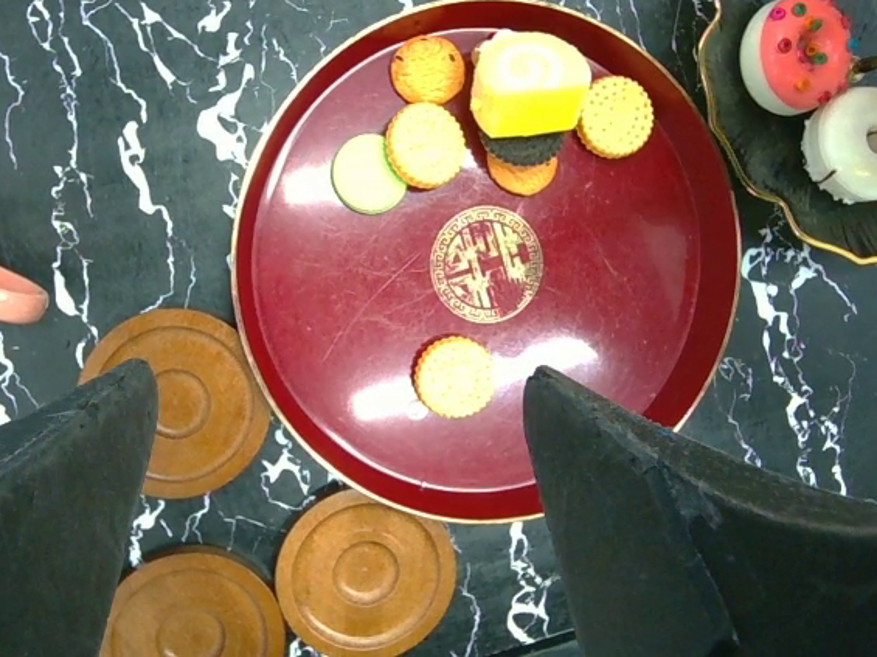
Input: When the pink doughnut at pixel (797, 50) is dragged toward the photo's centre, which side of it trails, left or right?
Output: right
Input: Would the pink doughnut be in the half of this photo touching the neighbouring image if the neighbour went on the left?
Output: no
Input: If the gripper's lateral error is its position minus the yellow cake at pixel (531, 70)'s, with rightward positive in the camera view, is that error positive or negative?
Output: negative
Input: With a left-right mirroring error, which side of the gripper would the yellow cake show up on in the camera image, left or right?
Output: left
